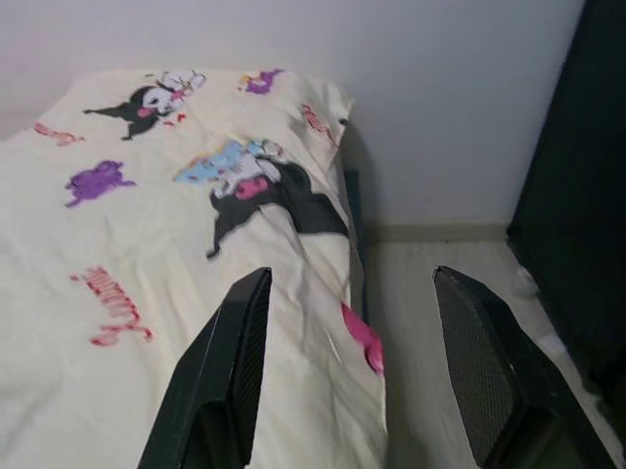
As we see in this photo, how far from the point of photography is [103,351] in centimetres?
31.2

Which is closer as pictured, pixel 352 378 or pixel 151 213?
pixel 352 378

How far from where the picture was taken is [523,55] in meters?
0.791

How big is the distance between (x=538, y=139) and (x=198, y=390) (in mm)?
970

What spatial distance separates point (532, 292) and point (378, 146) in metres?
0.479

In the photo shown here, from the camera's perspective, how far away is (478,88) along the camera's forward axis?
0.824 m

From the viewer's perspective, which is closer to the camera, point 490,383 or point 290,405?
point 490,383

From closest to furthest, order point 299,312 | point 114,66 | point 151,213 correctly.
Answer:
point 299,312
point 151,213
point 114,66

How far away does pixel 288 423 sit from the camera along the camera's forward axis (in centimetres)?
24.5

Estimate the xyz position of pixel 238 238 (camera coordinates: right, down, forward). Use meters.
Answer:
(-0.073, 0.008, 0.381)

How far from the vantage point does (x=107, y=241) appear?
457 mm

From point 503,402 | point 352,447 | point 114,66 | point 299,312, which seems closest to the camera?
point 503,402

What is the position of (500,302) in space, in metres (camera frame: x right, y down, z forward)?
(0.041, 0.016, 0.086)

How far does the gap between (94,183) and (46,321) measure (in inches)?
10.92

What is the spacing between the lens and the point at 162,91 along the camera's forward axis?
0.806 metres

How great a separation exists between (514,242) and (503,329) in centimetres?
100.4

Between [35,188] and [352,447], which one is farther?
[35,188]

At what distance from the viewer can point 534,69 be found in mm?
801

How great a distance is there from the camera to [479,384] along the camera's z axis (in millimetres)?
81

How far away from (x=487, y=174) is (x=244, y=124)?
1.932 ft

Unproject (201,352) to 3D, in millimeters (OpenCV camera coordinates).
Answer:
(-21, 23, 76)

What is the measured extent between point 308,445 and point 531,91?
33.43 inches

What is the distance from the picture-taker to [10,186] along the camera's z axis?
579mm
